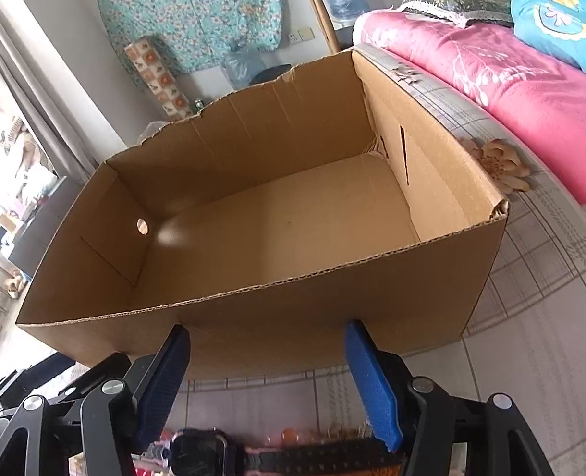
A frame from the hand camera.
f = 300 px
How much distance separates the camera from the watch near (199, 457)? 13.1 cm
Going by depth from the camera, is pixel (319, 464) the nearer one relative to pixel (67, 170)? Yes
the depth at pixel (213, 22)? 152.3 cm
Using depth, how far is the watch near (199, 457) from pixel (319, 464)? 7.0 cm
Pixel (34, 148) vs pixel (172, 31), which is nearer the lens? Pixel (34, 148)
